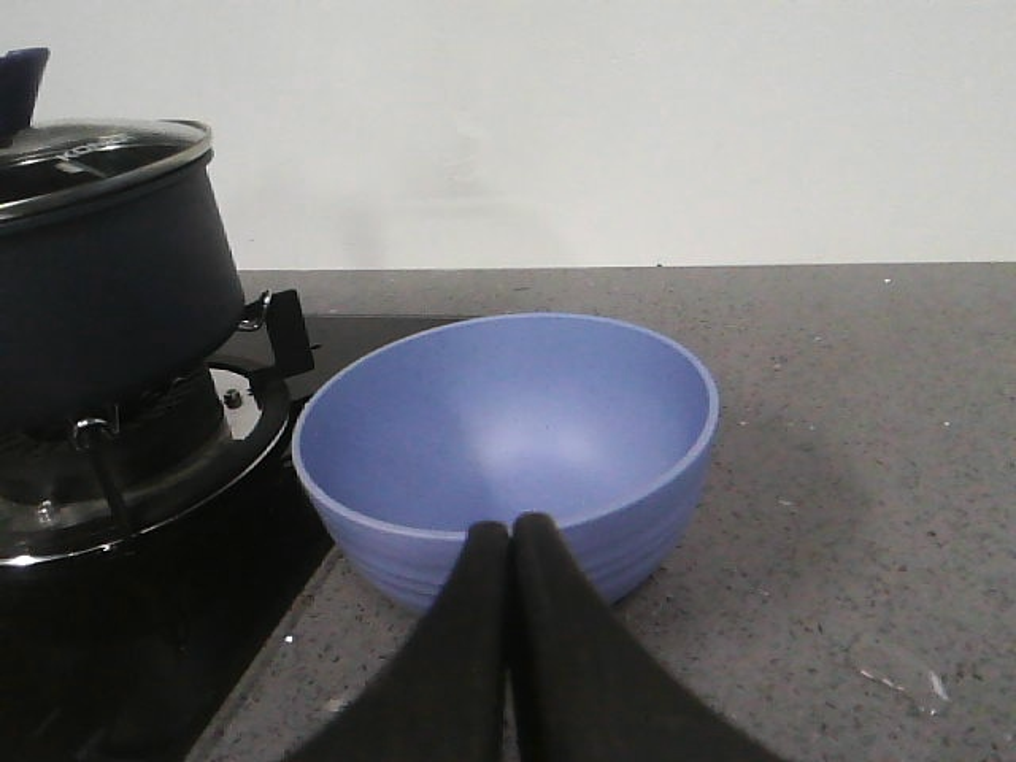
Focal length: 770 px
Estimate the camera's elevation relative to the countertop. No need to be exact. Around 0.21 metres.
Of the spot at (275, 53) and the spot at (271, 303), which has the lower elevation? The spot at (271, 303).
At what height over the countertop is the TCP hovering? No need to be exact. Around 0.13 metres.
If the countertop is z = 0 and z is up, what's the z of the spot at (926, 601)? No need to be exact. Around 0.00 metres.
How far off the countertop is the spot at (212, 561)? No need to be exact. Around 0.00 metres.
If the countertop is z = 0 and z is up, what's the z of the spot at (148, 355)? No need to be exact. Around 0.08 metres.
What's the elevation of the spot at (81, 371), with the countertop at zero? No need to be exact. Around 0.08 metres.
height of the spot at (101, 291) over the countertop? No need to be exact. Around 0.11 metres.
